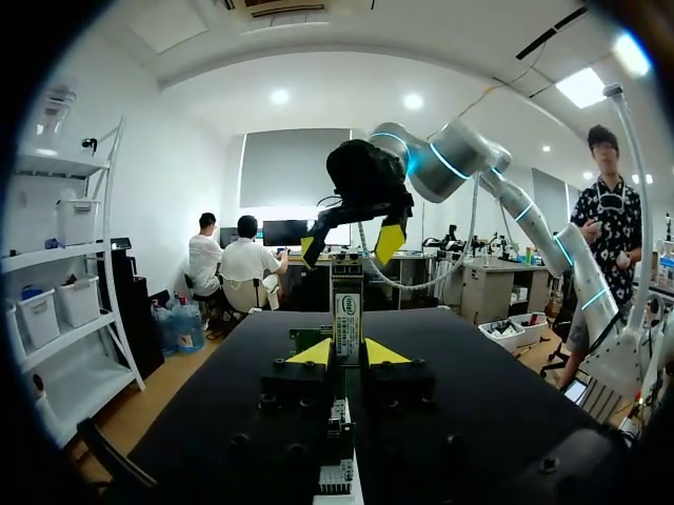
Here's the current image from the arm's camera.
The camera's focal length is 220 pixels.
Of point (319, 82) and point (397, 330), the camera is farther from point (319, 82).
The camera is separated from point (185, 221) by 84.8 inches.
Relative to the camera, point (333, 87) sits at a depth of 77.4 inches.
